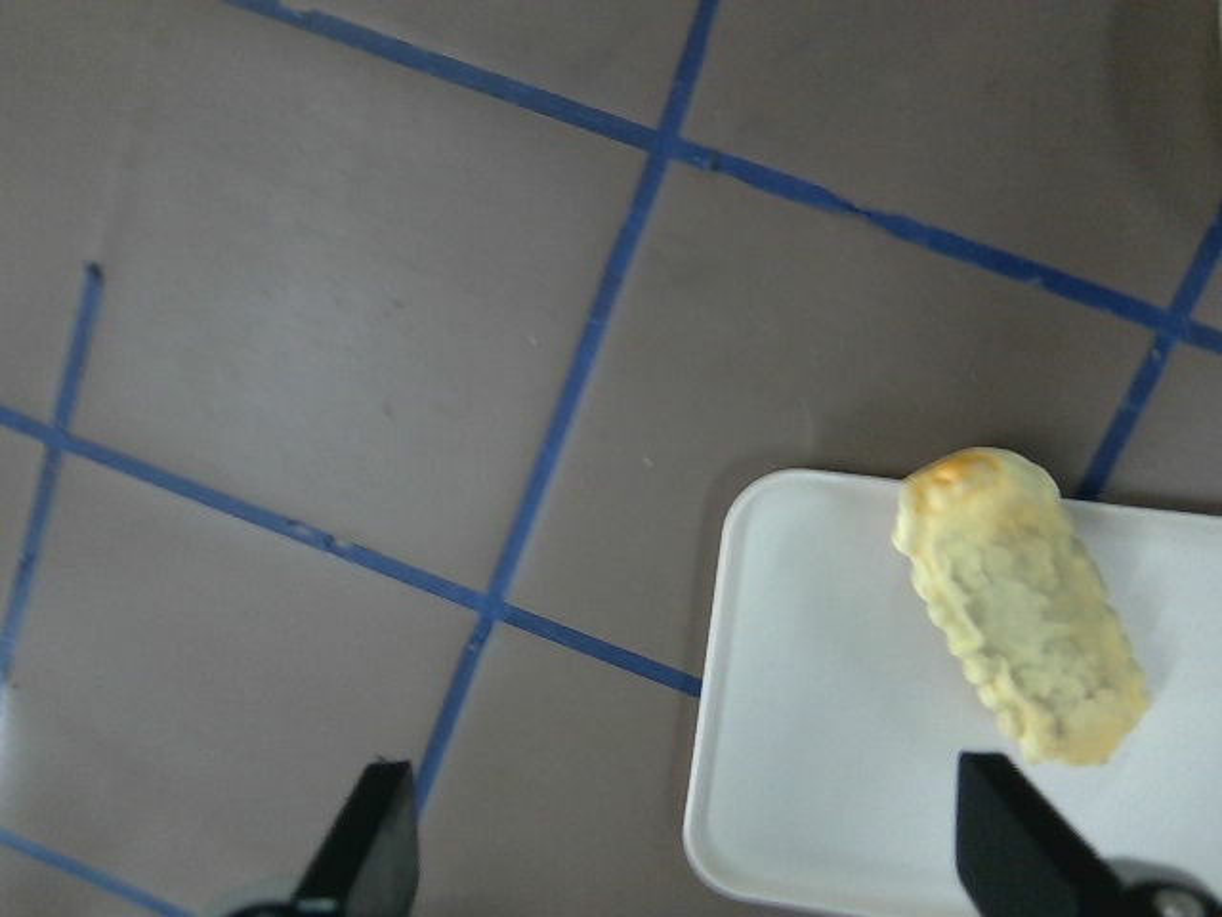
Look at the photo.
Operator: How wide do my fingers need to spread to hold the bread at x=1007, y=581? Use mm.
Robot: 66 millimeters
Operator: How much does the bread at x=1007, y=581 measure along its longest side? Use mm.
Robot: 147 millimeters
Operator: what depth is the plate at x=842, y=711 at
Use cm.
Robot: 43.1 centimeters
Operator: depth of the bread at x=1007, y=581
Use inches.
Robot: 14.3 inches
